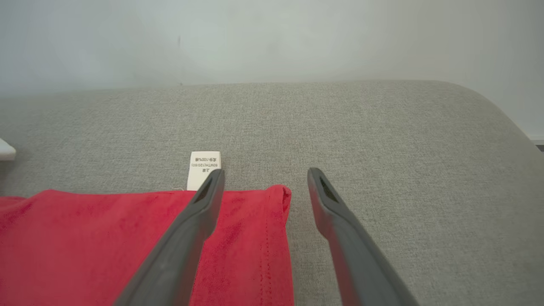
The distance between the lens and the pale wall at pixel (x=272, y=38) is 14 in.
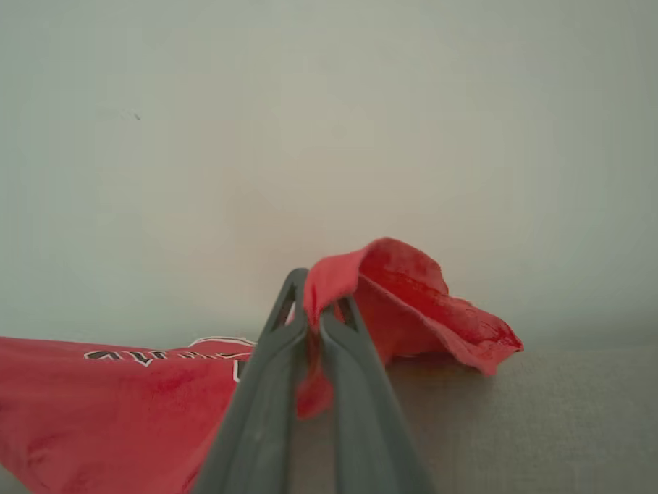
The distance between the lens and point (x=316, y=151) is 14 in.
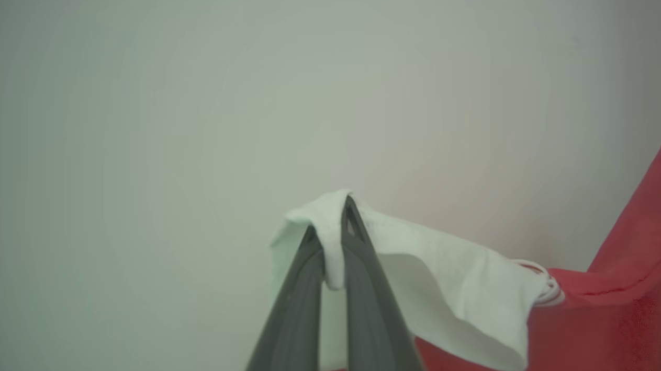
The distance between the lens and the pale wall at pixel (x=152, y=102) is 9 in.
